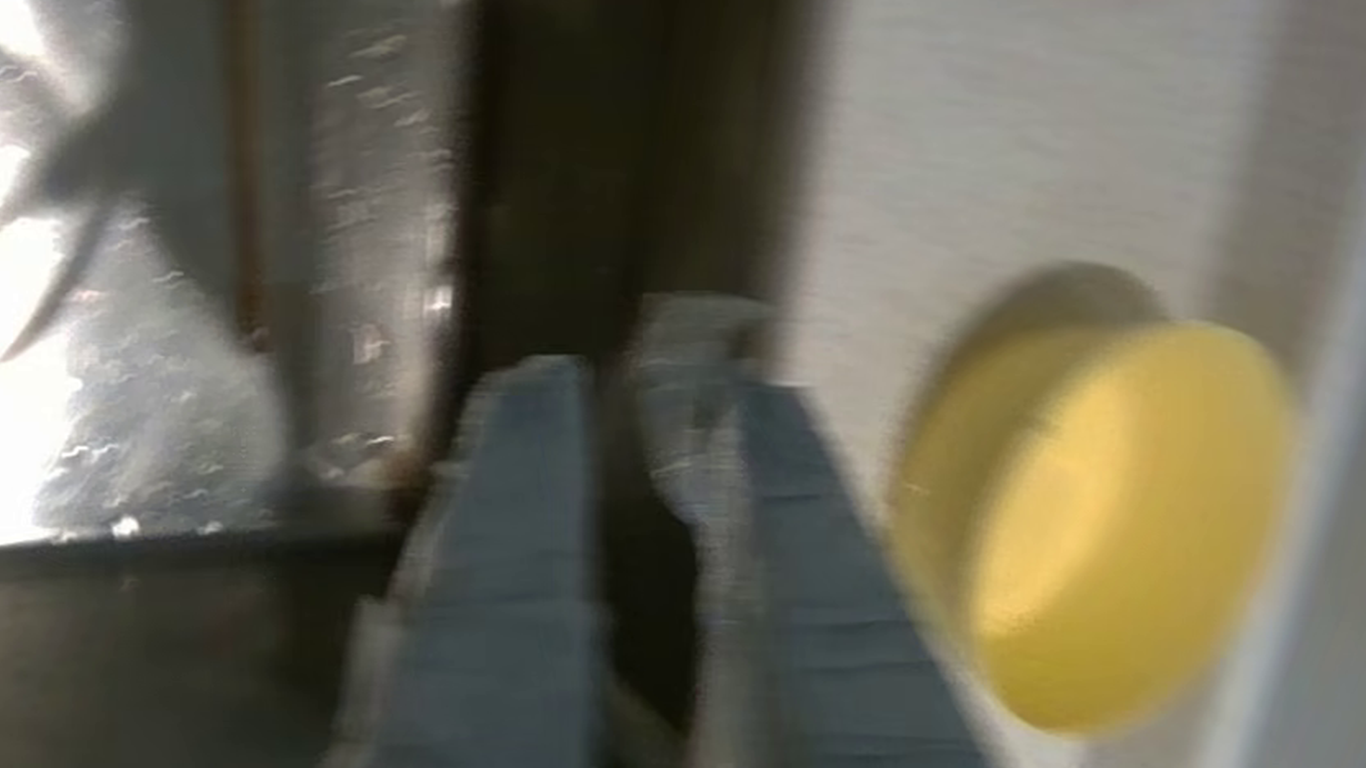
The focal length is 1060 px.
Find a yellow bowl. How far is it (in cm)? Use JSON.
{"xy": [1111, 519], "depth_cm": 32.1}
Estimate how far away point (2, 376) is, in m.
0.389
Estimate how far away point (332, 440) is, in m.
0.438
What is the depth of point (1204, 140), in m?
0.308
